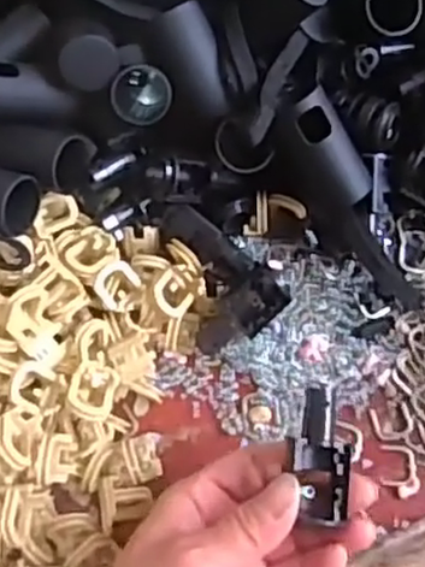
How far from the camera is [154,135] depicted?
42.1cm

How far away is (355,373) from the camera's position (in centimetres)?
41.2

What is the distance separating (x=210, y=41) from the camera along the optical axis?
0.38 m

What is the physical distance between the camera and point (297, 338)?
41.4cm

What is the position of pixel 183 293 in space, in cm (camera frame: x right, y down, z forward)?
(-1.5, 0.4, 40.9)

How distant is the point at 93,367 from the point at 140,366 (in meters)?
0.02

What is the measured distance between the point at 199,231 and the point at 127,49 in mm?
102

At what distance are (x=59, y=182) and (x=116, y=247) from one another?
0.151 feet

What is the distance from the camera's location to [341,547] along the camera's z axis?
0.33 meters

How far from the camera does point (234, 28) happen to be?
38.1cm

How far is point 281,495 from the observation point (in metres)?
0.32

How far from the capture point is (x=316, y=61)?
40.1cm

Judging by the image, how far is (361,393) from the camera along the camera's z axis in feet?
1.35

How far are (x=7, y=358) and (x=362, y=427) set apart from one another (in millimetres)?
179

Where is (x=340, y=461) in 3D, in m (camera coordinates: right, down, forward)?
(0.052, 0.071, 0.336)

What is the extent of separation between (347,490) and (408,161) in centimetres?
16.6

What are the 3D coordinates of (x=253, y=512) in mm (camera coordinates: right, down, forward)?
(16, 86, 319)
